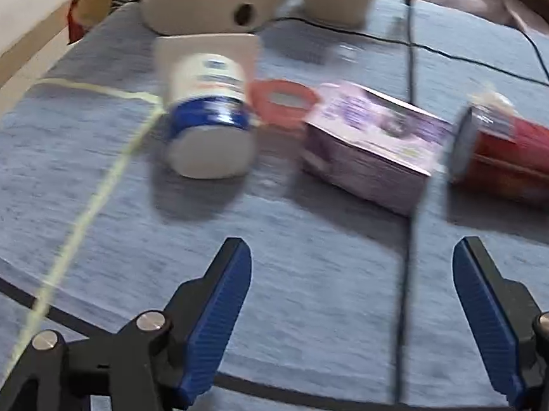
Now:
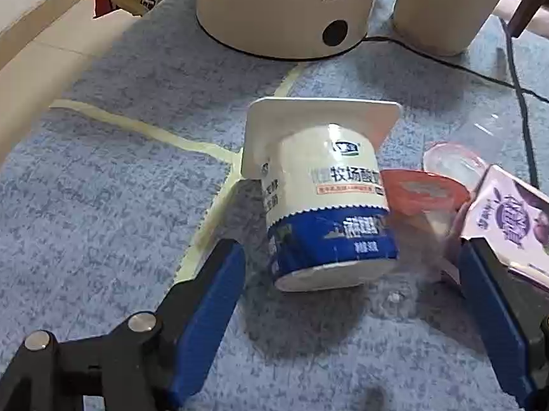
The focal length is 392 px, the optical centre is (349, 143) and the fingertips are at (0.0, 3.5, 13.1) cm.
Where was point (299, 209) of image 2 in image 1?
[179, 103]
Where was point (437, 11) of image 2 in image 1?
out of view
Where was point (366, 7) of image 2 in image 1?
out of view
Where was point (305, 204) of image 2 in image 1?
[182, 100]
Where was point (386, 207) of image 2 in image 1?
[242, 100]
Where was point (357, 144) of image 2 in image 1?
[223, 63]
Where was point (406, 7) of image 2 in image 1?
out of view
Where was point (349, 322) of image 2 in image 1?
[230, 198]
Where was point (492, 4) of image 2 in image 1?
out of view
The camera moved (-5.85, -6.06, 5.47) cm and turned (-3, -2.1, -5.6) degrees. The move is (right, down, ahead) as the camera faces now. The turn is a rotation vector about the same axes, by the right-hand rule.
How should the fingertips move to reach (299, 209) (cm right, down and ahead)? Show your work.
Same point in image 1: (179, 103)
Lens distortion: large, but it has little effect on this depth
Without the rotation = (179, 103) rotated by (3, 2.1, 5.6) degrees = (200, 67)
Parallax in y = 67 − 209 = -142 px
Pixels from centre = 67 − 143 = -76 px
Depth = (focal length × move down − pixels from centre × move ahead) ÷ parallax = (392 × (-6.06) − (-76) × 5.47) ÷ (-142) = (-2375.52 − (-415.72)) ÷ (-142) = -1959.8 ÷ (-142) = 13.8 cm
Right of the camera = (x − centre x) × depth ÷ focal length = (299 − 349) × 13.8 ÷ 392 = -1.8 cm
Down from the camera = (y − centre y) × depth ÷ focal length = (209 − 143) × 13.8 ÷ 392 = 2.3 cm
Offset = (right, down, depth) − fingertips = (-1.8, 2.3, 13.8) − (0.0, 3.5, 13.1) = (-1.8, -1.2, 0.7) cm
Between the fingers? maybe
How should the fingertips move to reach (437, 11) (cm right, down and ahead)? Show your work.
Same point in image 1: out of view, so can't triangulate
Estimated depth ≈ 28.1 cm
Right of the camera ≈ 6.7 cm
Down from the camera ≈ -10.0 cm
Offset = (right, down, depth) − fingertips = (6.7, -10.0, 28.1) − (0.0, 3.5, 13.1) = (6.7, -13.5, 15.0) cm
Between the fingers? no
